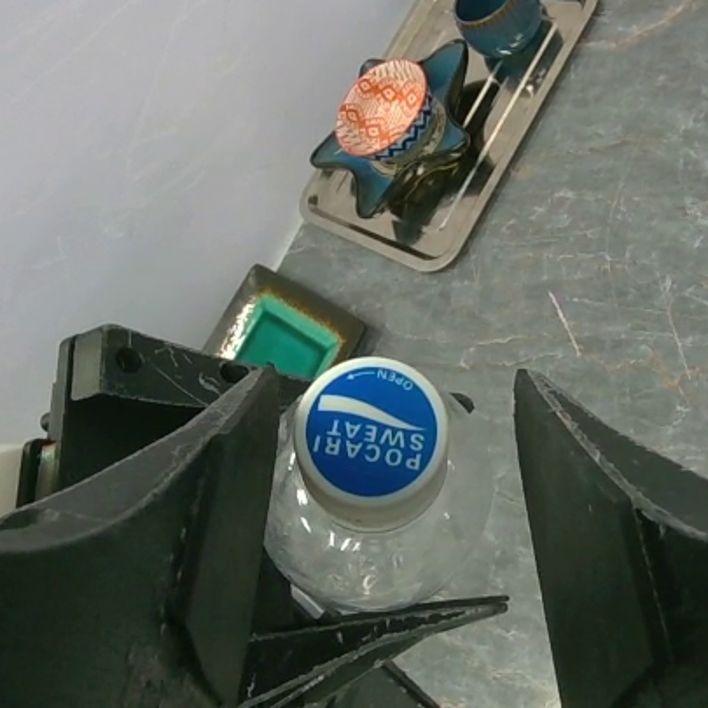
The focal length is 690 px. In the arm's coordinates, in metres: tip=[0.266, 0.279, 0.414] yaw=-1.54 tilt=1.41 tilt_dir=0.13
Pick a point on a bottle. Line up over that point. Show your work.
Bottle: pixel (383, 479)
Where the gripper would land: (396, 385)
Gap right in the picture ≈ 0.004 m
Gap up in the picture ≈ -0.023 m
Picture right, in the arm's axes = (cos(yaw), sin(yaw)) = (cos(-1.54), sin(-1.54)) = (0.031, -1.000)
Picture up, in the arm's axes = (-sin(yaw), cos(yaw)) = (1.000, 0.031)
Move = gap right · picture right + gap up · picture up = 0.004 · (0.031, -1.000) + (-0.023) · (1.000, 0.031) = (-0.023, -0.005) m
Target = tip + move = (0.266, 0.279) + (-0.023, -0.005) = (0.243, 0.274) m
Distance to move = √((-0.023)² + (-0.005)²) = 0.024 m
Lined up already (within 0.02 m)? 0.024 ≥ 0.02, so no
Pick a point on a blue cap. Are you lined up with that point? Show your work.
Blue cap: pixel (371, 418)
Where the gripper would land: (396, 385)
Gap right in the picture ≈ 0.004 m
Gap up in the picture ≈ -0.012 m
Picture right, in the arm's axes = (cos(yaw), sin(yaw)) = (cos(-1.54), sin(-1.54)) = (0.031, -1.000)
Picture up, in the arm's axes = (-sin(yaw), cos(yaw)) = (1.000, 0.031)
Move = gap right · picture right + gap up · picture up = 0.004 · (0.031, -1.000) + (-0.012) · (1.000, 0.031) = (-0.012, -0.004) m
Target = tip + move = (0.266, 0.279) + (-0.012, -0.004) = (0.254, 0.275) m
Distance to move = √((-0.012)² + (-0.004)²) = 0.013 m
Lined up (within 0.02 m)? 0.013 < 0.02, so yes
